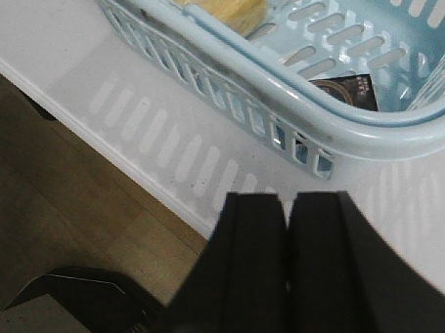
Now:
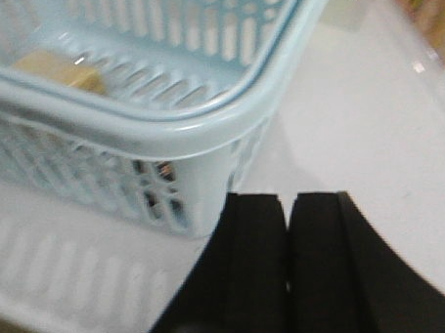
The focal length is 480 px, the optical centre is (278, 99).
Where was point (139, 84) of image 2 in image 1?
[297, 6]
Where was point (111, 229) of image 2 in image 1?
[245, 152]
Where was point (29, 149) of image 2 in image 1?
[194, 75]
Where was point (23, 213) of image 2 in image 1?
[172, 114]
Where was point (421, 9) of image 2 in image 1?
out of view
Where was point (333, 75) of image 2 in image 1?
out of view
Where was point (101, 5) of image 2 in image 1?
out of view
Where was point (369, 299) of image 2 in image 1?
on the gripper
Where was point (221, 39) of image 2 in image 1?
out of view
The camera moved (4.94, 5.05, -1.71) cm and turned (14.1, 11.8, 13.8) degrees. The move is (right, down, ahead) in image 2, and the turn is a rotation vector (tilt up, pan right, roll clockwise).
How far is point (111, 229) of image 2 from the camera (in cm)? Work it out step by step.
Same point in image 1: (245, 152)
Lens distortion: small
Corrected for the turn = (245, 152) rotated by (-14.1, -11.8, -13.8) degrees = (168, 301)
Disparity in y = 301 - 229 = 72 px
Pixels from centre = 301 - 99 = 202 px
Depth = (focal length * move down - pixels from centre * move ahead) / disparity = (480 * 5.05 - 202 * (-1.71)) / 72 = (2424 - (-345.42)) / 72 = 2769.42 / 72 = 38.5 cm
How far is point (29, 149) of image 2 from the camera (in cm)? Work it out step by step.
Same point in image 1: (194, 75)
Lens distortion: small
Corrected for the turn = (194, 75) rotated by (-14.1, -11.8, -13.8) degrees = (95, 231)
Disparity in y = 231 - 149 = 82 px
Pixels from centre = 231 - 99 = 132 px
Depth = (focal length * move down - pixels from centre * move ahead) / disparity = (480 * 5.05 - 132 * (-1.71)) / 82 = (2424 - (-225.72)) / 82 = 2649.72 / 82 = 32.3 cm
